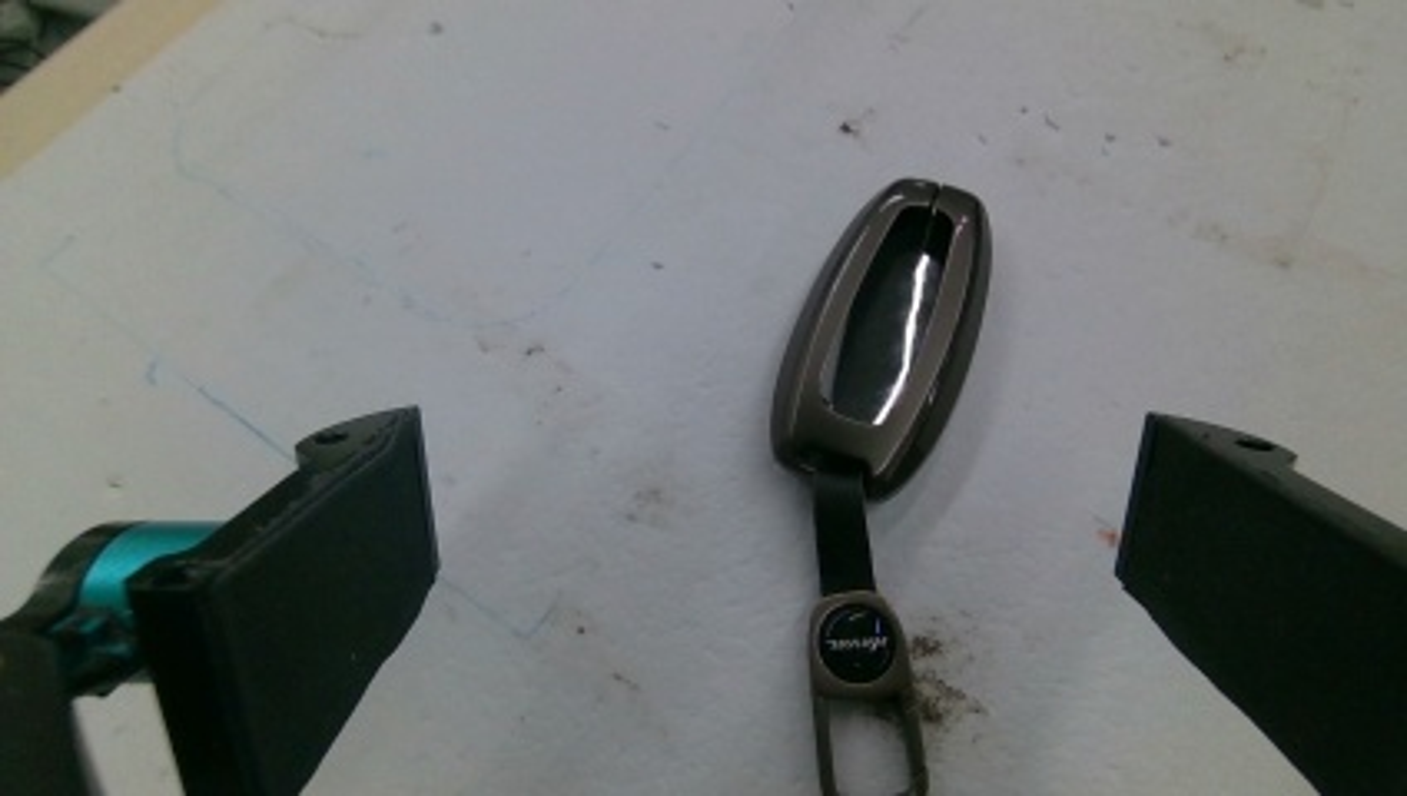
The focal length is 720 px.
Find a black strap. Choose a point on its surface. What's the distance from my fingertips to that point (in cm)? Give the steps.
Where the fingertips would meet: at (765, 445), depth ≈ 11.4 cm
Black strap: at (841, 535), depth ≈ 15.9 cm
Forward = object depth - fingertip depth = 15.9 - 11.4 = 4.5 cm
Right of the fingertips ≈ 2.1 cm
Down from the fingertips ≈ 2.3 cm
Total distance = sqrt(forward^2 + right^2 + down^2) = sqrt(4.5^2 + 2.1^2 + 2.3^2) = 5.5 cm
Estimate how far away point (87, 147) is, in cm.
25.9
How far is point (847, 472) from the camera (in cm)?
16.1
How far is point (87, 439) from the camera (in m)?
0.20
